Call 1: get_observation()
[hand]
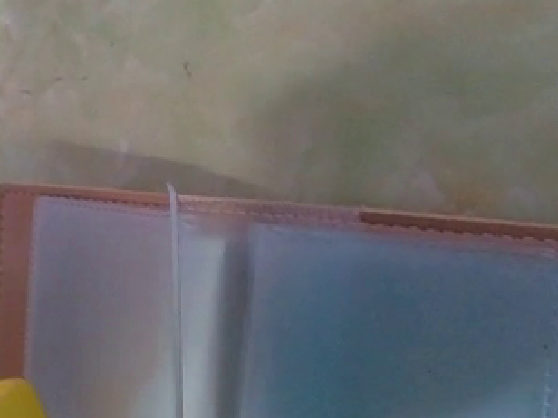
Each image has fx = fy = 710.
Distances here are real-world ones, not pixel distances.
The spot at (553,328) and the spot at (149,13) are 11.4 cm apart.
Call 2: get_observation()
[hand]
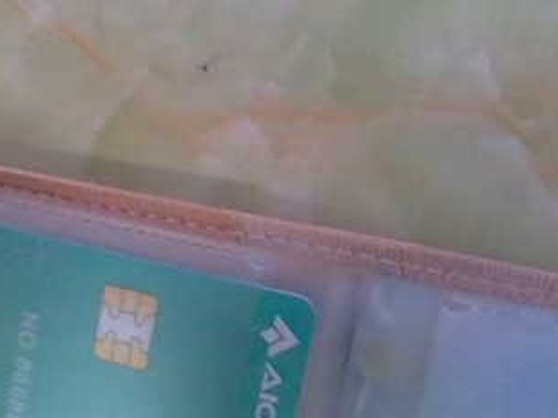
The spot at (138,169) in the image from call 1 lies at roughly 17.2 cm from the camera.
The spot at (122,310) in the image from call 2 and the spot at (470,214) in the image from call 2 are 4.9 cm apart.
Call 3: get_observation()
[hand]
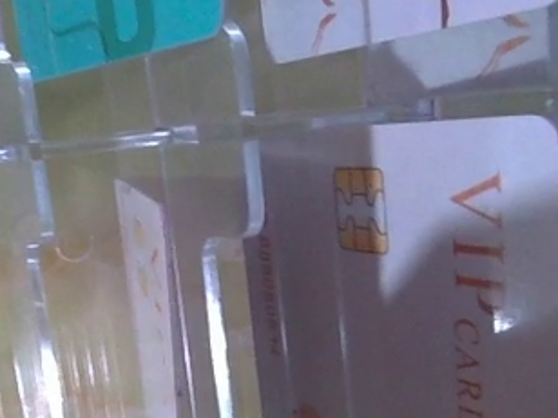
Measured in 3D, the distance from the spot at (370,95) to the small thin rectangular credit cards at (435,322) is 3.4 cm.
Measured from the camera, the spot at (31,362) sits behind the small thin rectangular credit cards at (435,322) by 7.1 cm.
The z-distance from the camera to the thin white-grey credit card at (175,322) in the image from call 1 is 15.5 cm.
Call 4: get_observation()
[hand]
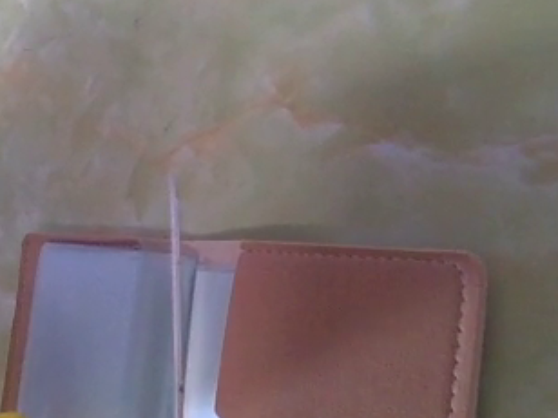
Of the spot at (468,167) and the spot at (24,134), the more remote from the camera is the spot at (24,134).
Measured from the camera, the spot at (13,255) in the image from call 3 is 14.7 cm away.
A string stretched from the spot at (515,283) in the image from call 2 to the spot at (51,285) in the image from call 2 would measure 6.4 cm.
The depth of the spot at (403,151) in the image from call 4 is 16.0 cm.
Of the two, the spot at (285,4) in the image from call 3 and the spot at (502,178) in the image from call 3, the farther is the spot at (285,4) in the image from call 3.
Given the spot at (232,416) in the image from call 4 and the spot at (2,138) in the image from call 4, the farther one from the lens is the spot at (2,138) in the image from call 4.
